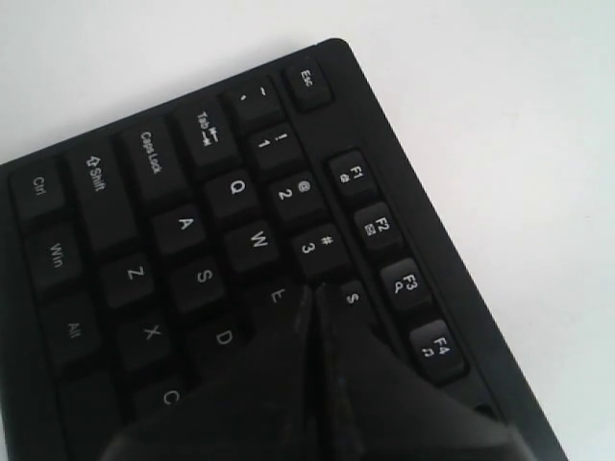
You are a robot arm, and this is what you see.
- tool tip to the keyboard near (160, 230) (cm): 6.1
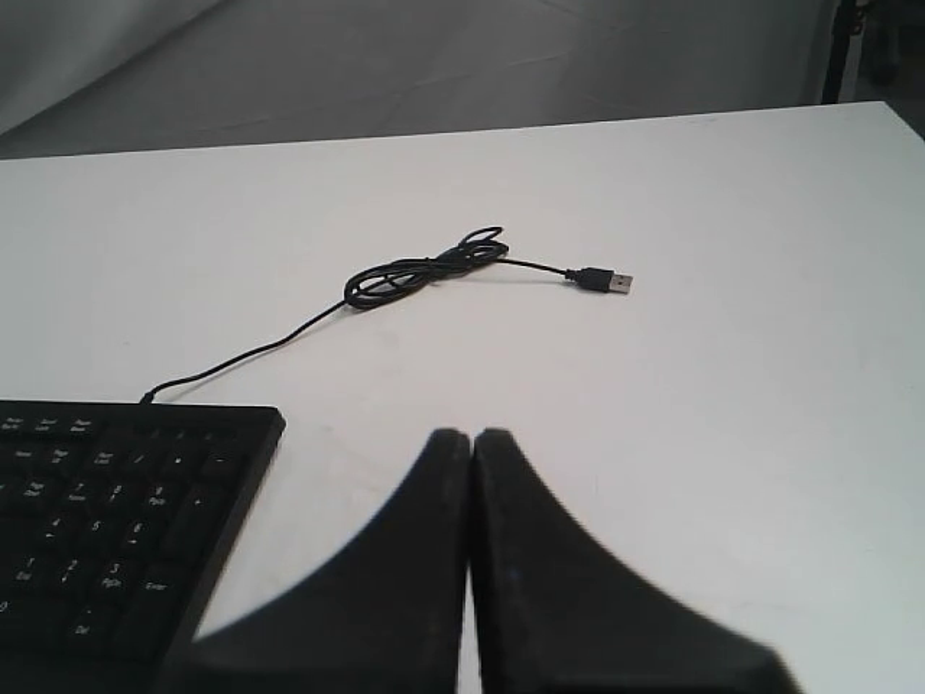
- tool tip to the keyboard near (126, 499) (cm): 24.8
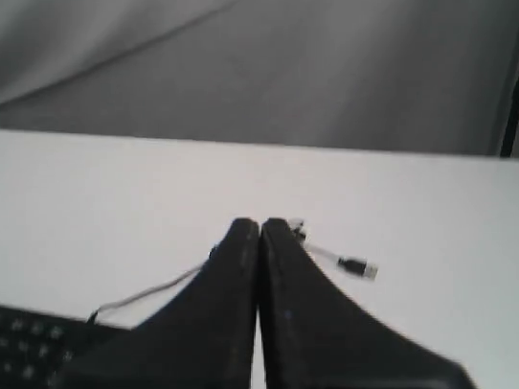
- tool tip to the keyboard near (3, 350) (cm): 37.9
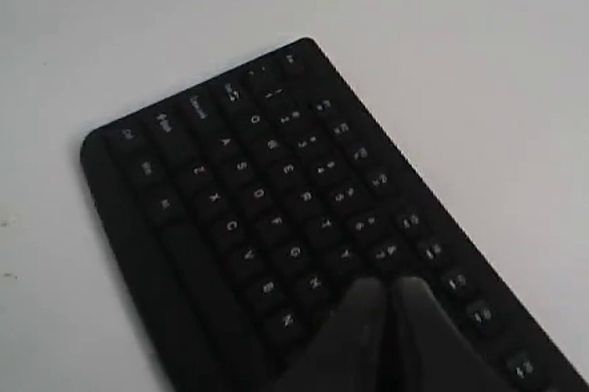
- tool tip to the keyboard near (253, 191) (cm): 21.4
